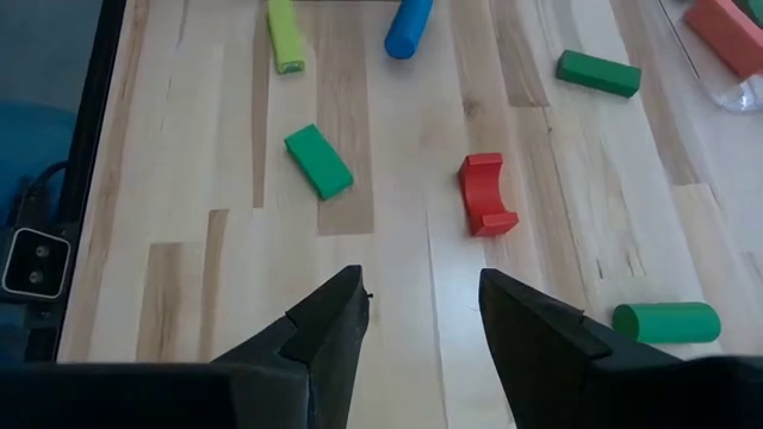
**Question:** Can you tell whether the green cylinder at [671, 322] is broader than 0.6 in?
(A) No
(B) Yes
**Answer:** B

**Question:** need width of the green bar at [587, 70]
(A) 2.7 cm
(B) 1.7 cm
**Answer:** A

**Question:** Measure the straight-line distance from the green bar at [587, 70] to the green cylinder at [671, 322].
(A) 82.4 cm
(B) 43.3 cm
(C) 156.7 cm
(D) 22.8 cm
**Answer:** D

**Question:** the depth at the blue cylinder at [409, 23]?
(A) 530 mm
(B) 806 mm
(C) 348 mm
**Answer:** C

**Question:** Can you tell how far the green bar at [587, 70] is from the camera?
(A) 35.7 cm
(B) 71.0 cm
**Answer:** A

